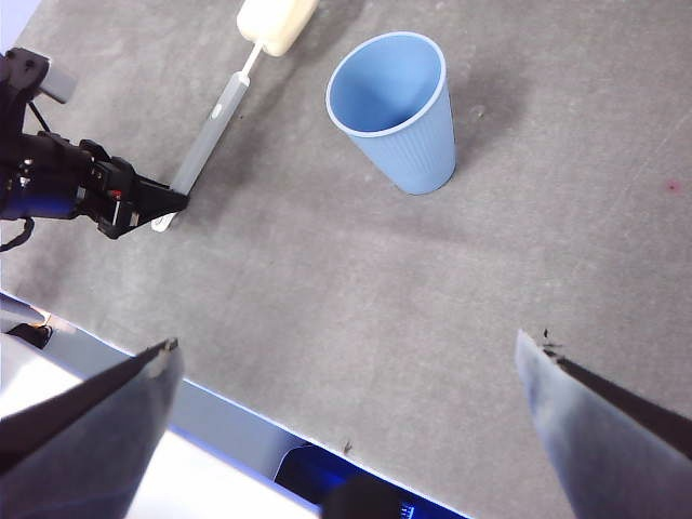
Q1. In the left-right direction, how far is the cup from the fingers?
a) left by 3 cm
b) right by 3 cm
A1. b) right by 3 cm

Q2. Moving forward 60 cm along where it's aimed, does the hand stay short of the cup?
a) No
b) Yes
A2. a) No

